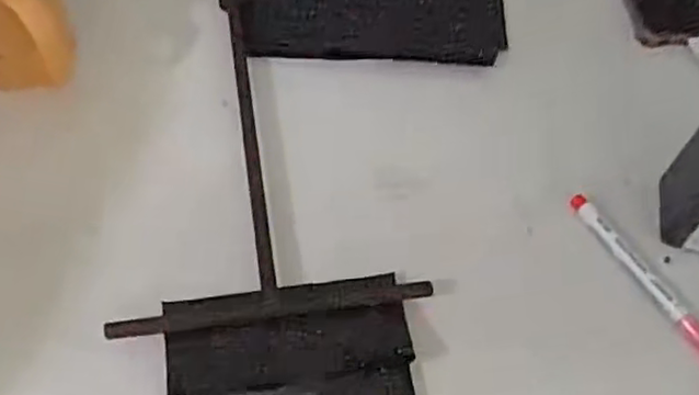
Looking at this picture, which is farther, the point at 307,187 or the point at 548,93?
the point at 548,93

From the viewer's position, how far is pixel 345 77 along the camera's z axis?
517mm

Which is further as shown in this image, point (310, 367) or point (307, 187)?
point (307, 187)

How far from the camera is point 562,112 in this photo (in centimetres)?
51.6

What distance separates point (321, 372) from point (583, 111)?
26.7cm

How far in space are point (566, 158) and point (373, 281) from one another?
163 mm

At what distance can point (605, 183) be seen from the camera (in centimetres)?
50.0

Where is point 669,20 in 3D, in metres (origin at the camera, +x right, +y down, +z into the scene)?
(0.241, -0.133, 0.564)

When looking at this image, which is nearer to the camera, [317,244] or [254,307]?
[254,307]

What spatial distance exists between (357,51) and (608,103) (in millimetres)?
181

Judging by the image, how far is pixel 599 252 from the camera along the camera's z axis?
45.5 cm

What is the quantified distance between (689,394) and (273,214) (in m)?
0.26

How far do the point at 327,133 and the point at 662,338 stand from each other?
23.6 cm

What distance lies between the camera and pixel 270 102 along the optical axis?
50.1cm

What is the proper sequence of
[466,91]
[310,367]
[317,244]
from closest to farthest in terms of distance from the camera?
1. [310,367]
2. [317,244]
3. [466,91]

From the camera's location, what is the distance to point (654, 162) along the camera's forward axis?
0.51 m

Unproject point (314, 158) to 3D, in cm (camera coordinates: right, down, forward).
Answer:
(-2.3, -2.5, 48.3)

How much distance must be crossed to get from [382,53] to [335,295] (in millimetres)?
191

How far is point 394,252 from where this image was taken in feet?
1.48

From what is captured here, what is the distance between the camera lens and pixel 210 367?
1.289 ft

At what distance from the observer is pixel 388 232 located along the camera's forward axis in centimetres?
45.8

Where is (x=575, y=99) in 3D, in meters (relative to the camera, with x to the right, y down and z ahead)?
(0.159, -0.069, 0.526)

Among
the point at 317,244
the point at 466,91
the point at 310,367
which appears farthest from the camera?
the point at 466,91
